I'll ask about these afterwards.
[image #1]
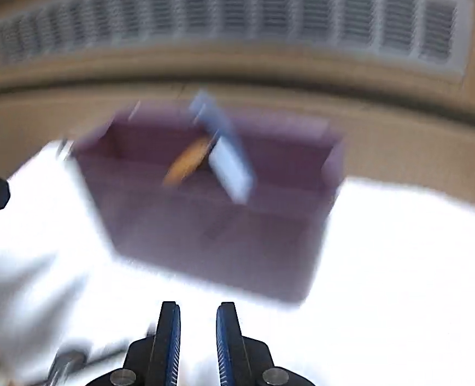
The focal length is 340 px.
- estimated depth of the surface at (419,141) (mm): 302
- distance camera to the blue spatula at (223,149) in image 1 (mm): 230
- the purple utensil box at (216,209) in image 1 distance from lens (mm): 190
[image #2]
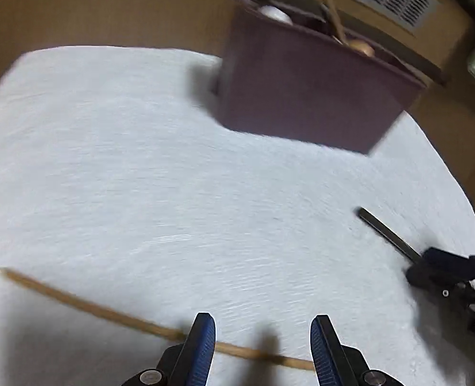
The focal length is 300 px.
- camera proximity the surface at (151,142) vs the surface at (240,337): surface at (240,337)
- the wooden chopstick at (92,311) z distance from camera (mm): 122
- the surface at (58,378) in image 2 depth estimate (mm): 95
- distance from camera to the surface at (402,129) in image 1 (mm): 302
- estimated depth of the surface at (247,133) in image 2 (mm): 255
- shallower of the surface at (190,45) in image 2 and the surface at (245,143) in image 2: surface at (245,143) in image 2
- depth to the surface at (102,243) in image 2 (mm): 148
